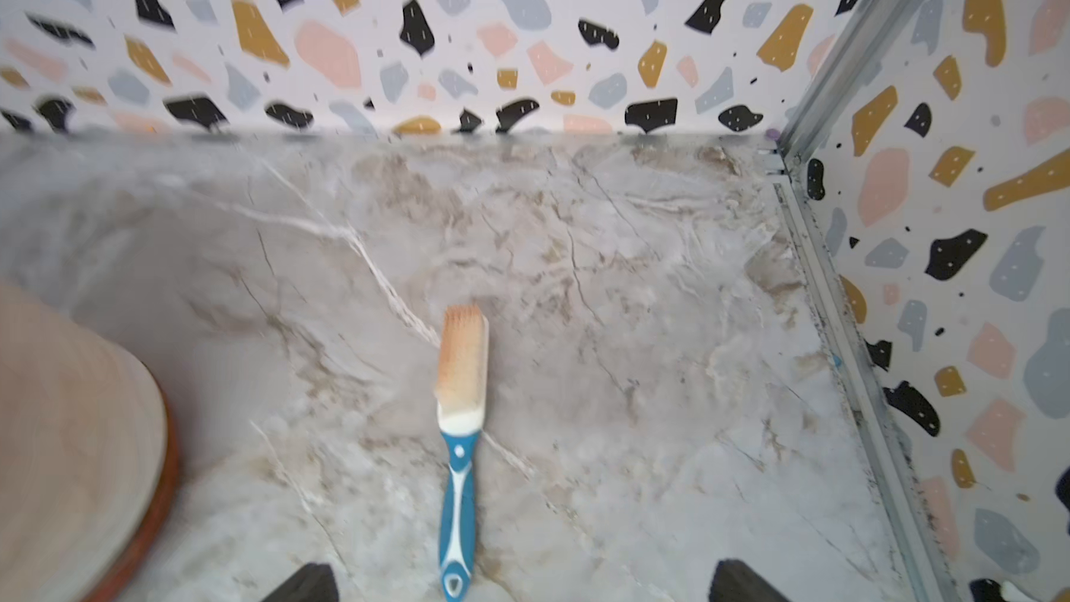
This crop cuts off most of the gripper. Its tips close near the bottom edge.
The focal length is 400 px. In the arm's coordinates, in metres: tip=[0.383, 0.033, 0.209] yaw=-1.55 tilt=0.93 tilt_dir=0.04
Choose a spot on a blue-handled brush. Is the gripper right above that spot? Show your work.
Blue-handled brush: at (460, 389)
Where the gripper would land: (532, 574)
Offset right in the picture ≈ -0.051 m
Offset up in the picture ≈ 0.107 m
Picture right, in the arm's axes = (cos(yaw), sin(yaw)) = (cos(-1.55), sin(-1.55)) = (0.021, -1.000)
Picture up, in the arm's axes = (-sin(yaw), cos(yaw)) = (1.000, 0.021)
Move = offset right × picture right + offset up × picture up = -0.051 × (0.021, -1.000) + 0.107 × (1.000, 0.021) = (0.106, 0.053) m
Goal = tip + move = (0.383, 0.033) + (0.106, 0.053) = (0.489, 0.086) m
Length of the move = √(0.106² + 0.053²) = 0.119 m
Lined up (within 0.02 m)? 0.119 ≥ 0.02, so no
